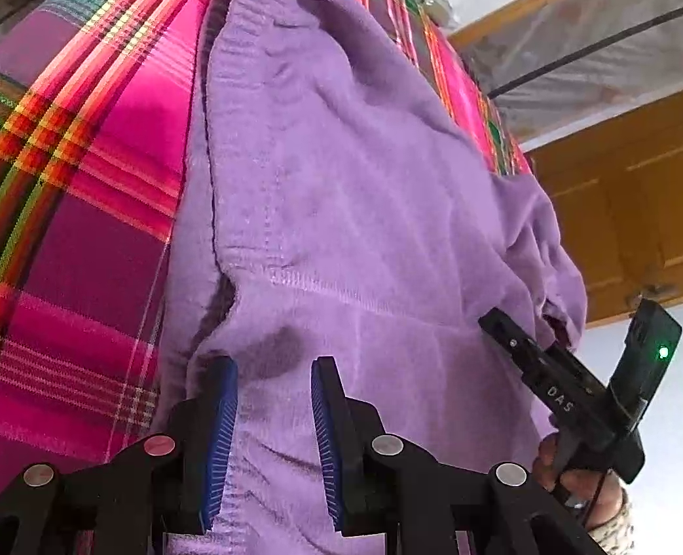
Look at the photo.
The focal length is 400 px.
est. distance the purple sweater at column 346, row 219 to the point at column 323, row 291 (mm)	41
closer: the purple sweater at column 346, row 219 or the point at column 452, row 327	purple sweater at column 346, row 219
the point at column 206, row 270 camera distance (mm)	134
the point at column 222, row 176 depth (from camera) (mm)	145
